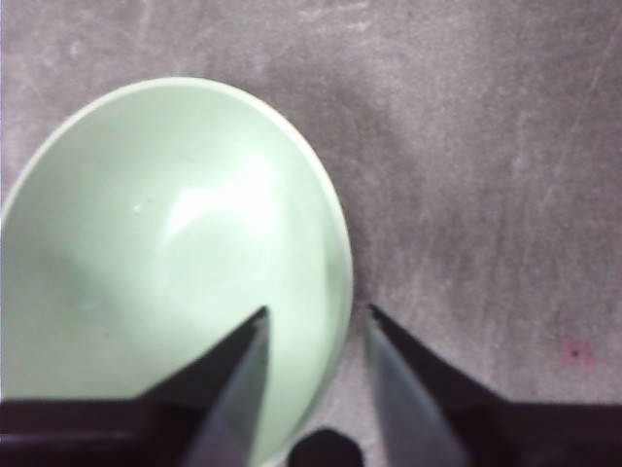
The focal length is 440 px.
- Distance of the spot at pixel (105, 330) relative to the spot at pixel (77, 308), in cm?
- 1.4 cm
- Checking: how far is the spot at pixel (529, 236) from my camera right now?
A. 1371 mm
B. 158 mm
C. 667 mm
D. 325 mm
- B
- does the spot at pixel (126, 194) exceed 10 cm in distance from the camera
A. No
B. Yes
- B
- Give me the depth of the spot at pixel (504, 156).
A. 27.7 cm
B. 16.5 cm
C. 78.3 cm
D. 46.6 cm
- B
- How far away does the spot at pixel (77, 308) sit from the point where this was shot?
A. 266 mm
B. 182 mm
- B
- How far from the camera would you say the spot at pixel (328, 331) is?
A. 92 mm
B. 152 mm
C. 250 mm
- B
